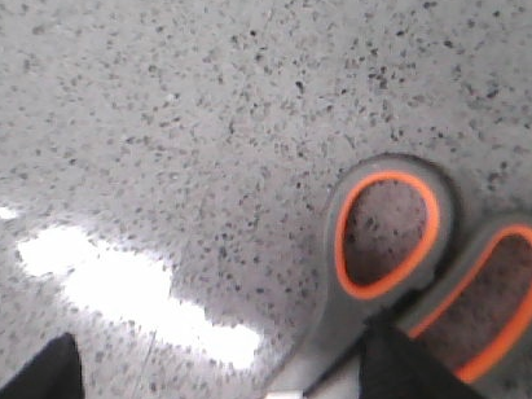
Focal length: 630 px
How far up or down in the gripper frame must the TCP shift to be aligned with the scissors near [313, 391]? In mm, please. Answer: down by 62 millimetres
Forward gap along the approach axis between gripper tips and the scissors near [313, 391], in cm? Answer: roughly 7.8 centimetres
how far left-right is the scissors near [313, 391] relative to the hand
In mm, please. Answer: right by 29 millimetres
